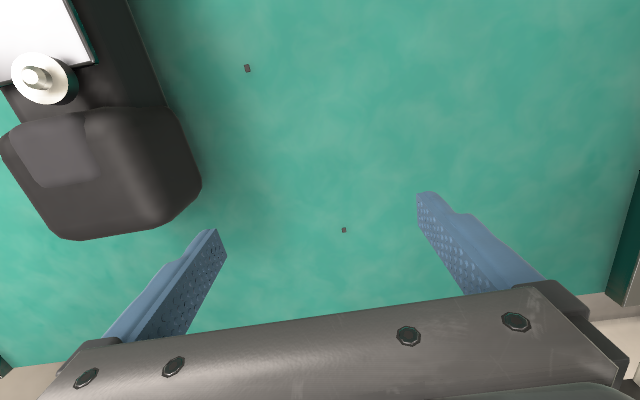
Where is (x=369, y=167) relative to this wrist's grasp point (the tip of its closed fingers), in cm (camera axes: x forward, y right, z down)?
(19.3, 6.5, -5.6)

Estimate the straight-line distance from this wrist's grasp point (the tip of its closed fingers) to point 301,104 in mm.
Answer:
208

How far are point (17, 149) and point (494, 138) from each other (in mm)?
474

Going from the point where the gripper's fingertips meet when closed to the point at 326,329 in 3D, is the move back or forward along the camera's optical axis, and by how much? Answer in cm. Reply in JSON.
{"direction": "back", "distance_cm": 9.3}

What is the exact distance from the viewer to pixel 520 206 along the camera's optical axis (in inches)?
14.31

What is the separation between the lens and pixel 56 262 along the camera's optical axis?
1.360ft

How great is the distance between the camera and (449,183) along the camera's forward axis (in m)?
0.35

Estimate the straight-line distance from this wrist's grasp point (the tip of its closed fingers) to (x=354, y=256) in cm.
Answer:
26.4

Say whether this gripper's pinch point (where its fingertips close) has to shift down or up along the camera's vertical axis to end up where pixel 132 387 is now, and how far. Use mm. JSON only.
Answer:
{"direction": "down", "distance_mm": 24}

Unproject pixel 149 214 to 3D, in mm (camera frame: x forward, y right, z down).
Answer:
(252, -159, 14)

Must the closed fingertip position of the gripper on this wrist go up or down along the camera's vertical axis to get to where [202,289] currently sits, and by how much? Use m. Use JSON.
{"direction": "down", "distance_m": 0.028}

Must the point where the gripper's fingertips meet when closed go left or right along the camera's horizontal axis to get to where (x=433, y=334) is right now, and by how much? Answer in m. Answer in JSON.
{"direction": "right", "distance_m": 0.024}

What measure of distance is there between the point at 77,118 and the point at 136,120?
0.04 metres

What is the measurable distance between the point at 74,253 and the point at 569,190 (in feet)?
2.31

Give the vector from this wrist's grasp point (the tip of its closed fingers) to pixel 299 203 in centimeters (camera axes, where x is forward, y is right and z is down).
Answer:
(21.5, -2.6, -1.0)

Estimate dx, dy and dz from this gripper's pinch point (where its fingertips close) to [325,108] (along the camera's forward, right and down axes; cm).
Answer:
(16.5, 0.8, -12.3)

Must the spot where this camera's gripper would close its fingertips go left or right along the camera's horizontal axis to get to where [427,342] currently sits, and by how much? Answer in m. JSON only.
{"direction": "right", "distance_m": 0.023}

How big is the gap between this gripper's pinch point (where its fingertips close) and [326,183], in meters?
0.21

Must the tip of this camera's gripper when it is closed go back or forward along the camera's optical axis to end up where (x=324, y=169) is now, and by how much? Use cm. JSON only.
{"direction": "forward", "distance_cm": 19.5}

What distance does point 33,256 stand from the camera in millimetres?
411
